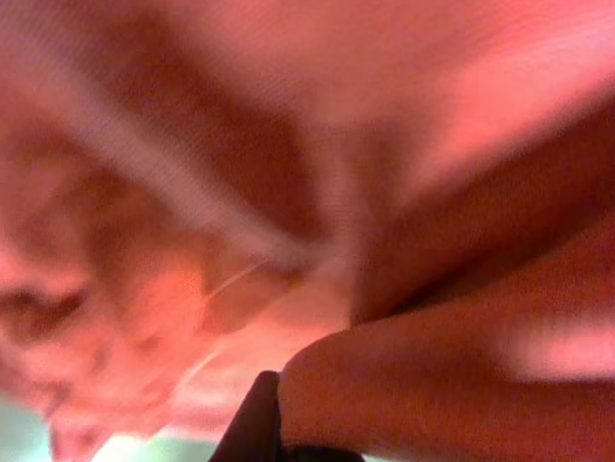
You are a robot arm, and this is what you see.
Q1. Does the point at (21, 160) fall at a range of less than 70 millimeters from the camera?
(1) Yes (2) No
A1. 2

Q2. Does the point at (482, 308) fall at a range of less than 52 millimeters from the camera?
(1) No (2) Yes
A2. 1

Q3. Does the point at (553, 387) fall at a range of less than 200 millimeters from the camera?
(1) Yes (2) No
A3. 1

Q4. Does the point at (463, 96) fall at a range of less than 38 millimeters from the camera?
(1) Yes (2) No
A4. 2

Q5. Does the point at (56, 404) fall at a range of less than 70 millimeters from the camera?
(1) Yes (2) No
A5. 2

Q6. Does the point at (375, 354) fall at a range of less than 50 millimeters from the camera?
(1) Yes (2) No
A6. 2

